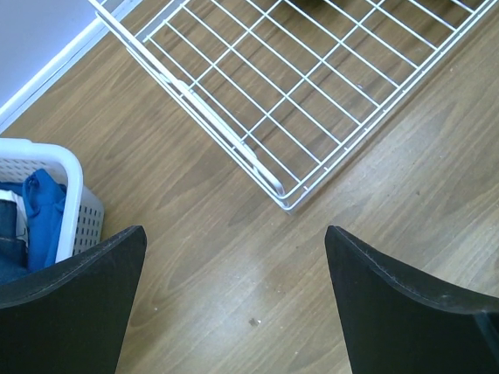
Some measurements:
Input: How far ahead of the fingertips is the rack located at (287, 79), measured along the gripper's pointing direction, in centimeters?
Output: 27.2 cm
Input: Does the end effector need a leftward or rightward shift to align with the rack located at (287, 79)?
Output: right
